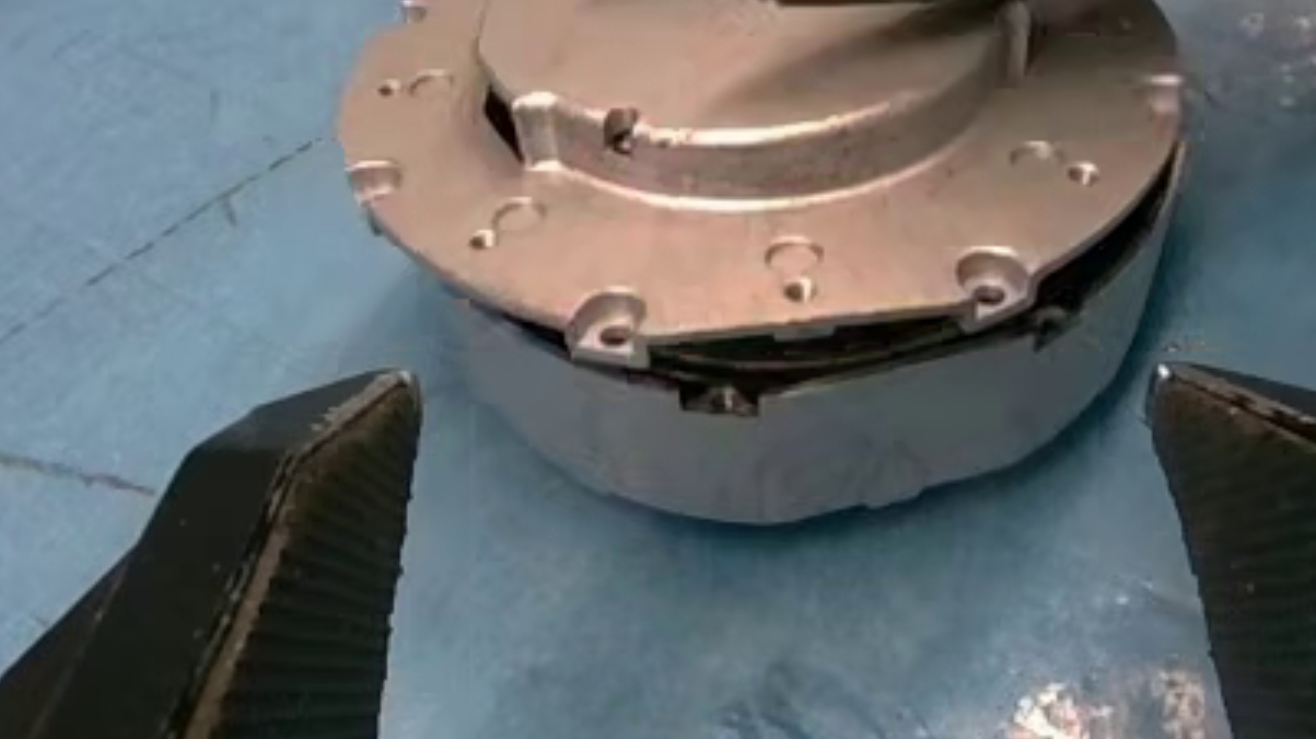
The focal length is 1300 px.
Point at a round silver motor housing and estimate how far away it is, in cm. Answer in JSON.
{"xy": [785, 264], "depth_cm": 12.8}
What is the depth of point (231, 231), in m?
0.200
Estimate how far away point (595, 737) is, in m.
0.141
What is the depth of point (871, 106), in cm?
12.9
